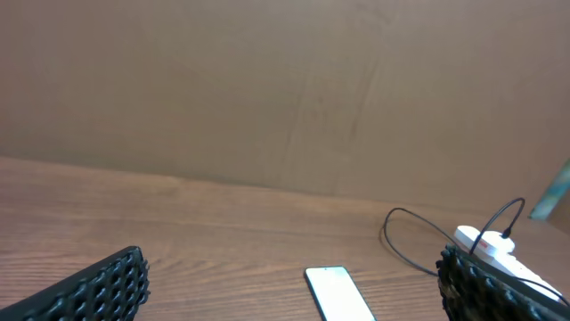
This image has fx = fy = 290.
- Which way is the phone at (x=337, y=295), left or right of the gripper jaws? Tell me briefly.
- The phone at (x=337, y=295)? right.
- Estimate how much forward motion is left before the fingertips draw even with the phone at (x=337, y=295). I need it in inches. Tell me briefly.
- Looks like 8.9 in.
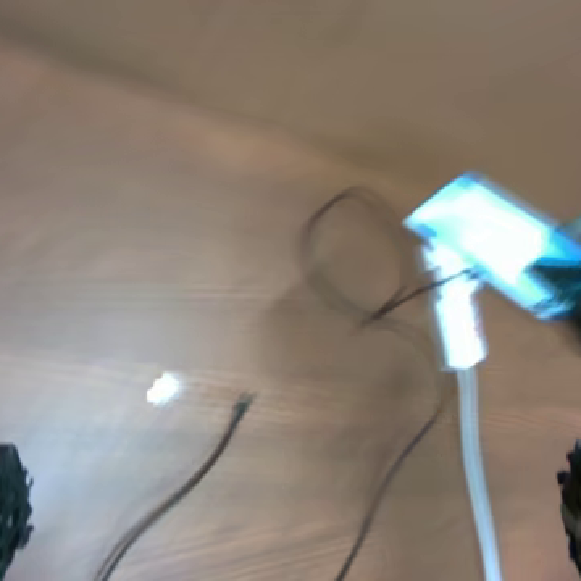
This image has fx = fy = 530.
- Which way is the phone at (x=470, y=218), left or right of the gripper jaws? Tell me briefly.
- The phone at (x=470, y=218)? right.
- Estimate how much forward motion is left before the fingertips draw even with the phone at (x=470, y=218). I need it in inches. Tell me briefly.
- Looks like 15.4 in.
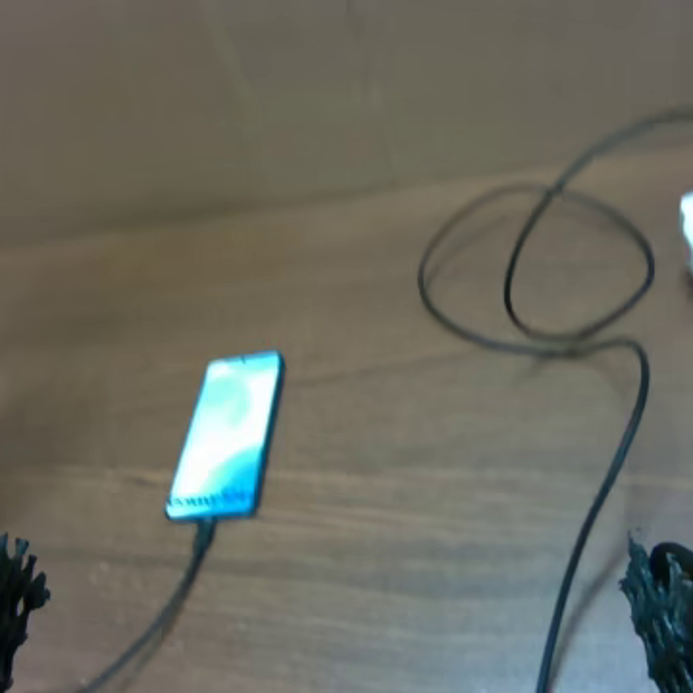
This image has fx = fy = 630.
- Which way is the phone at (x=216, y=487), left or right of the gripper jaws? Tell me briefly.
- The phone at (x=216, y=487)? left.
- Estimate how much forward motion is left before the fingertips draw even with the phone at (x=216, y=487). I need it in inches. Tell me briefly.
- Looks like 12.4 in.
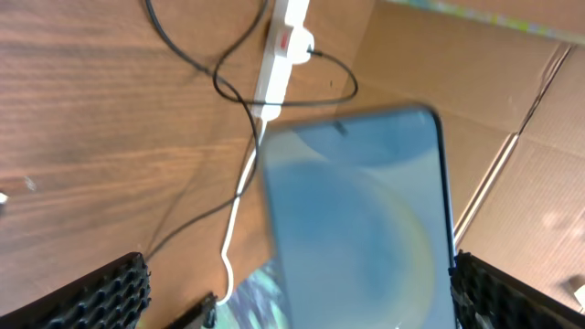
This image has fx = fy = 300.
- Which way is the phone at (x=354, y=169), left or right of the gripper jaws? Tell me briefly.
- The phone at (x=354, y=169)? right.
- Estimate how much forward motion is left before the fingertips draw even with the phone at (x=354, y=169). I need it in inches. Tell me briefly.
- Looks like 1.5 in.
